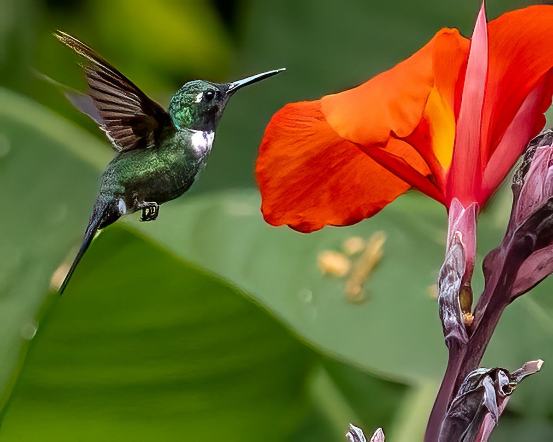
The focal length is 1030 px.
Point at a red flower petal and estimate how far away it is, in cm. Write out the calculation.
Pixel: (320, 172)
Opposite edges: (259, 154), (400, 194)
Apparent size = sqrt((400 - 259)**2 + (194 - 154)**2) = 147 px
Physical size ~ 4.3 cm
Depth = focal length * physical size / apparent size = 1030 * 4.3 / 147 = 30.1 cm
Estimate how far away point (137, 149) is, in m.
0.29
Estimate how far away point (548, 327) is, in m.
0.38
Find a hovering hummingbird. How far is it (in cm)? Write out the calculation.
Pixel: (146, 139)
Opposite edges: (62, 292), (188, 82)
Apparent size = sqrt((188 - 62)**2 + (292 - 82)**2) = 245 px
Physical size ~ 6.7 cm
Depth = focal length * physical size / apparent size = 1030 * 6.7 / 245 = 28.2 cm
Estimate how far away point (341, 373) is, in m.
0.45
